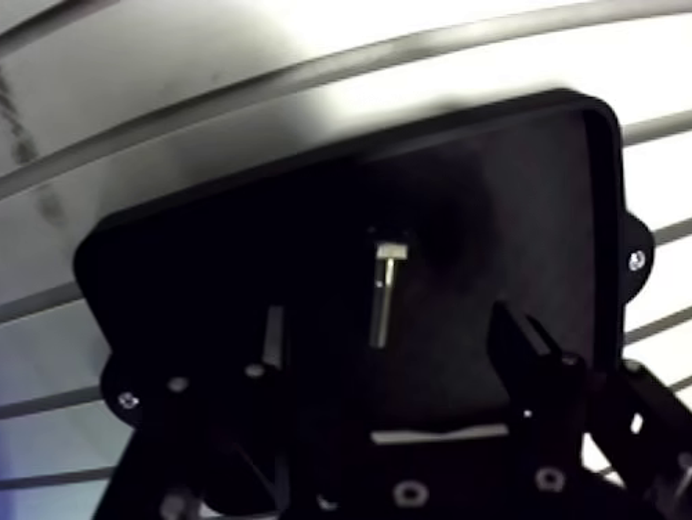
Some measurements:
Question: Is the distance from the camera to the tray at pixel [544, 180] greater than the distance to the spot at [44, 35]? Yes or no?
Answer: Yes

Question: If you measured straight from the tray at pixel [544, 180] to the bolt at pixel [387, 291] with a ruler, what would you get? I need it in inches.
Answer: 2.8 in

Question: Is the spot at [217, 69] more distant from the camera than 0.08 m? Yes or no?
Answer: Yes

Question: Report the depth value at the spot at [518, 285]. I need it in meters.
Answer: 0.203 m

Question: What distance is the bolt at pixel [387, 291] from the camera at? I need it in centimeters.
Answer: 18.6 cm

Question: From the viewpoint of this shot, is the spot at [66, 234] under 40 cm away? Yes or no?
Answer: Yes

